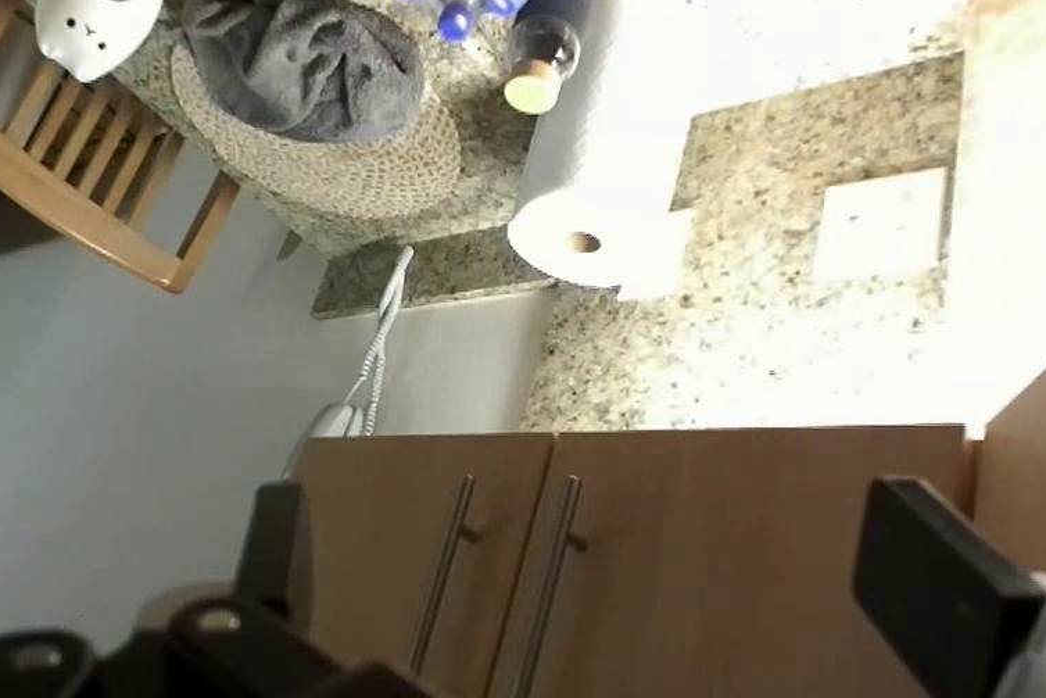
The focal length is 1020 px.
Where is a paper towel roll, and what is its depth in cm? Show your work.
Pixel: (597, 235)
Endpoints: (542, 118), (682, 153)
Size in pixels = √((682 − 542)² + (153 − 118)²) = 144 px
Real size ≈ 15.3 cm
Distance = focal length × real size ÷ size in pixels = 1020 × 15.3 ÷ 144 = 108.4 cm
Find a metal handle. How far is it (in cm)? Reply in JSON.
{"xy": [566, 540], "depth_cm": 69.6}
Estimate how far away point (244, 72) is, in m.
1.14
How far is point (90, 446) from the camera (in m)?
1.89
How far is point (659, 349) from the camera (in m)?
1.12
